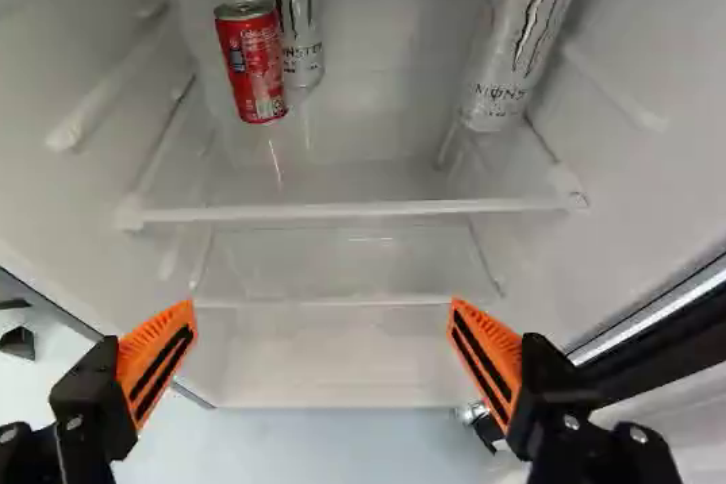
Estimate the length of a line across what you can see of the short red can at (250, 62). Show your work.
Real size ≈ 5.5 cm
Edges: (225, 66), (283, 57)
Size in the image = √((283 - 225)² + (66 - 57)²) = 59 px
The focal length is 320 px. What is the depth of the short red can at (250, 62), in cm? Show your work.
Depth = focal length · real size / size in the image = 320 · 5.5 / 59 = 29.8 cm
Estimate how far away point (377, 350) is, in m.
0.563
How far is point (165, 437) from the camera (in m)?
0.515
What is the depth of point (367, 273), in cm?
46.4
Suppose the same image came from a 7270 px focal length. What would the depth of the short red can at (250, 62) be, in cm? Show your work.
Depth = focal length · real size / size in the image = 7270 · 5.5 / 59 = 677.7 cm
